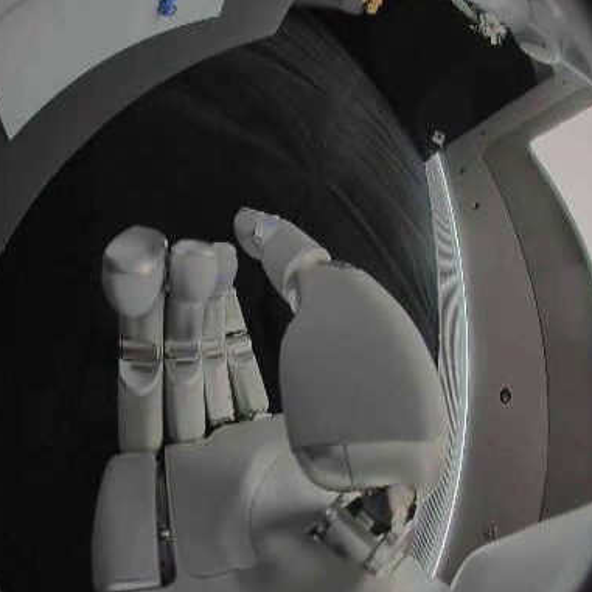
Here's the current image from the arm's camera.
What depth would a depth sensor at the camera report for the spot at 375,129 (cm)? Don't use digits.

One hundred fifty-seven centimetres

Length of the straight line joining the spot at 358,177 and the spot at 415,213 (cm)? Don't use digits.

Ninety centimetres

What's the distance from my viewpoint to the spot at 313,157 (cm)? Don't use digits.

Ninety-five centimetres

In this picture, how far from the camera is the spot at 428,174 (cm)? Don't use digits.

Two hundred thirty-five centimetres

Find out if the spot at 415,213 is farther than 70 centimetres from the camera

Yes

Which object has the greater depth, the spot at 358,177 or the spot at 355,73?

The spot at 355,73

